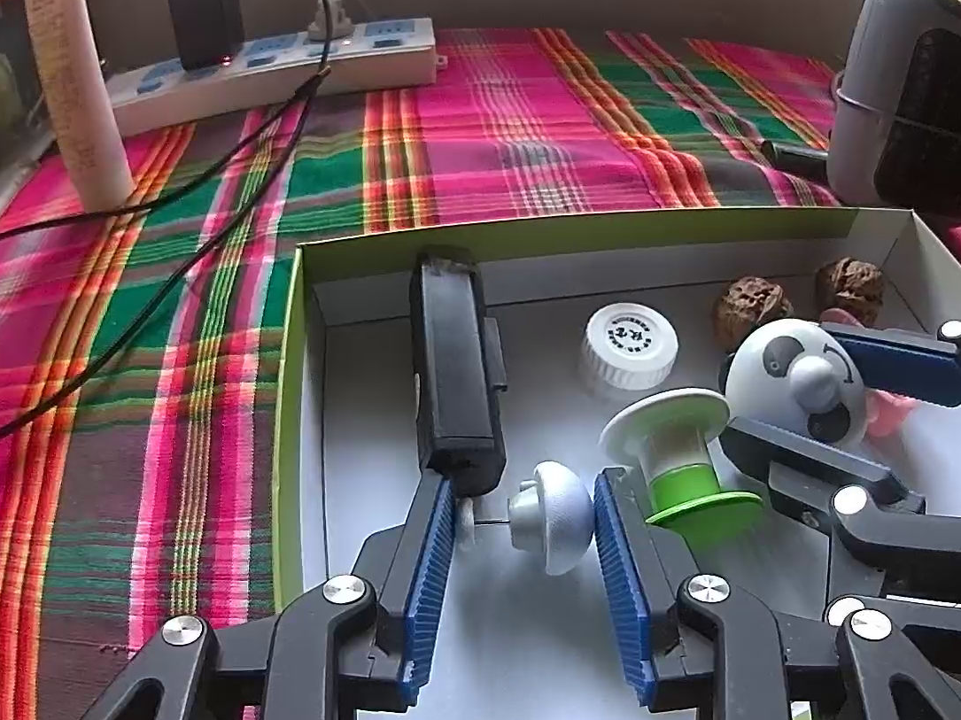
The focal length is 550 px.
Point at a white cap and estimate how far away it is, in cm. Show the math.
Position in the image: (629, 341)
Edges: (583, 340), (677, 353)
Apparent span = sqrt((677 - 583)^2 + (353 - 340)^2) = 95 px
Real span ≈ 2.7 cm
Distance from the camera = focal length * real span / apparent span = 550 * 2.7 / 95 = 15.6 cm
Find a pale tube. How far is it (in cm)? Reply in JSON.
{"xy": [97, 177], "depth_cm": 20.0}
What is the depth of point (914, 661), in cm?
5.3
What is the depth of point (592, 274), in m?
0.17
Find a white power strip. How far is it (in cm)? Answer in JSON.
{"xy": [383, 53], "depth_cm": 28.3}
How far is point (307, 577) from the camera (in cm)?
10.4
